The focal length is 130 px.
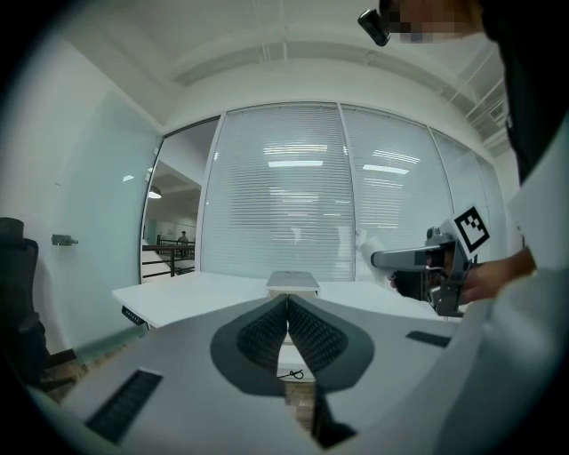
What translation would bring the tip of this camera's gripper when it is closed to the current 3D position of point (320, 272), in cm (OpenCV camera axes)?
(21.5, 22.6, 68.7)

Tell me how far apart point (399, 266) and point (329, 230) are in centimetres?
68.1

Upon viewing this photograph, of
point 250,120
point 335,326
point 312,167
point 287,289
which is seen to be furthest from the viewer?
point 250,120

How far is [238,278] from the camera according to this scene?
80.1 centimetres

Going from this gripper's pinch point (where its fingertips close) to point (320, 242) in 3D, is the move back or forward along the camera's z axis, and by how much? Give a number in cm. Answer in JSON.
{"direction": "forward", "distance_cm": 70.5}

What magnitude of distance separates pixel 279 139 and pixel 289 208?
555 mm

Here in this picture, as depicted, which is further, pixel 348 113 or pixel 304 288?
pixel 348 113

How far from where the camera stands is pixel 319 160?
868mm

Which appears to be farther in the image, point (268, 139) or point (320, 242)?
point (268, 139)

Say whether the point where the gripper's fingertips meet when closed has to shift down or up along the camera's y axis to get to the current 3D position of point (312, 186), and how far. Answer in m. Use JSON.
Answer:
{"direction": "up", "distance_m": 0.328}

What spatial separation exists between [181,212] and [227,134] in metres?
2.756

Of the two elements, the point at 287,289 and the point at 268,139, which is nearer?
the point at 287,289

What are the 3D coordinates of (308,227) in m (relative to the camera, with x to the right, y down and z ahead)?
(0.146, 0.002, 0.833)

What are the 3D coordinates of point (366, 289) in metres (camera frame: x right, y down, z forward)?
(0.424, 0.320, 0.595)

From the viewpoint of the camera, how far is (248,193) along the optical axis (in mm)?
899

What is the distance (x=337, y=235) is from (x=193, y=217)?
10.657ft

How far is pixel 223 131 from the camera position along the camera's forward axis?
0.982 metres

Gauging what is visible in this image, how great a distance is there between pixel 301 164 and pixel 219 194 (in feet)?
2.083

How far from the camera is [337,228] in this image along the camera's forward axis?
81.0cm

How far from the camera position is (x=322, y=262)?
0.802m

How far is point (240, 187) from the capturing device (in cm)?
91.0

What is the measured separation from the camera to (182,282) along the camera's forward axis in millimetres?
588

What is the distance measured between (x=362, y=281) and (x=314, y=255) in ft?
1.164

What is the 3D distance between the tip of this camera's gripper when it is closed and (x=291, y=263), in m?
0.736

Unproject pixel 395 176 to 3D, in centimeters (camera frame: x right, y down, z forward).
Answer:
(81.6, -38.0, 79.2)

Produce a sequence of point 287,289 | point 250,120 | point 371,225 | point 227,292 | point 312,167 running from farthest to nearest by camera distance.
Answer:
point 250,120 → point 312,167 → point 371,225 → point 227,292 → point 287,289

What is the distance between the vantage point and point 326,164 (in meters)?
0.858
